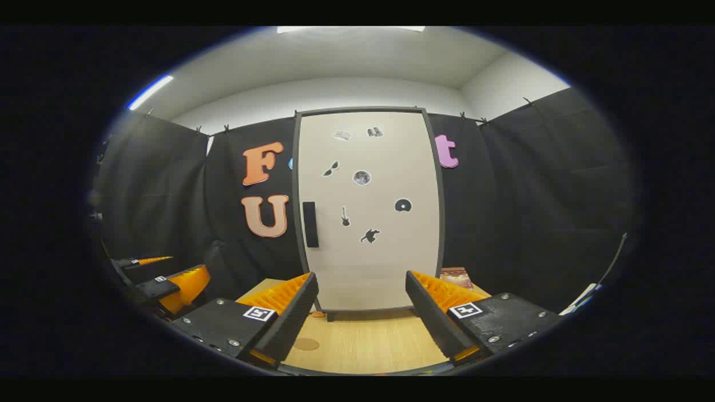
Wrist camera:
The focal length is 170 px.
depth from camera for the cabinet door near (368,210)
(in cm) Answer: 35.5
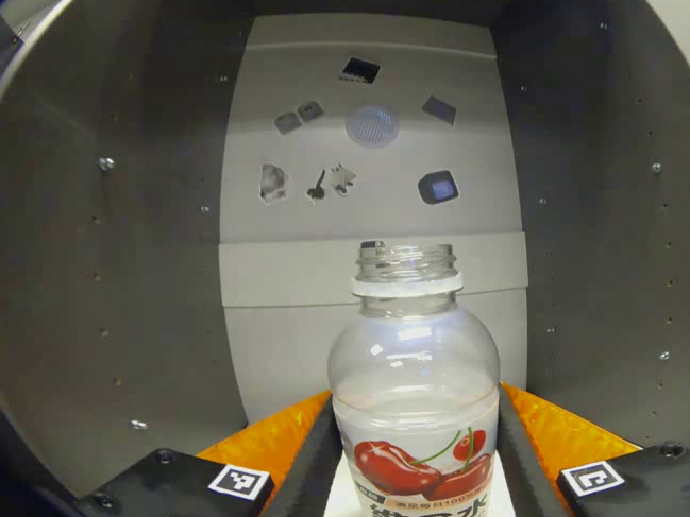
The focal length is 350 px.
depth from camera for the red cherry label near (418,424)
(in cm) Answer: 9.9
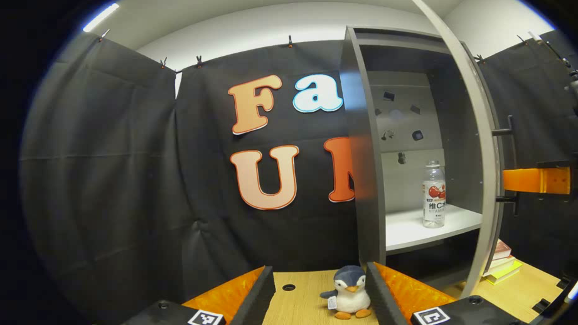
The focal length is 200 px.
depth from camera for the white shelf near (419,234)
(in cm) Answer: 43.4
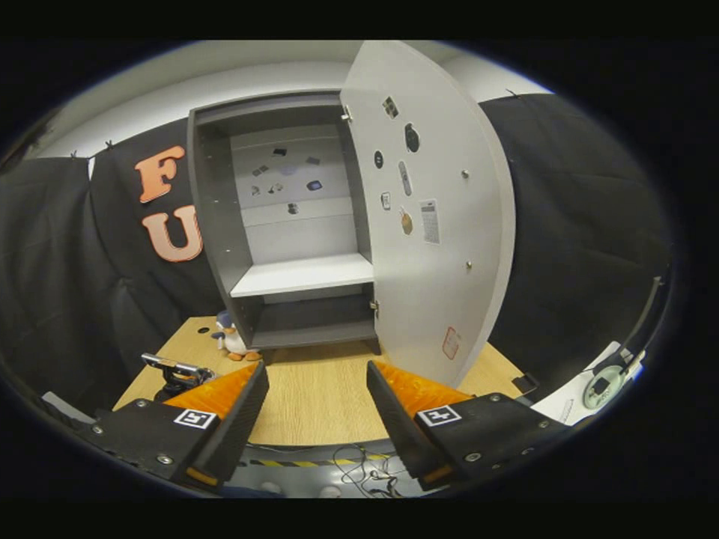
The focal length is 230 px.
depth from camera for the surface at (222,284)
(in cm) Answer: 47.2
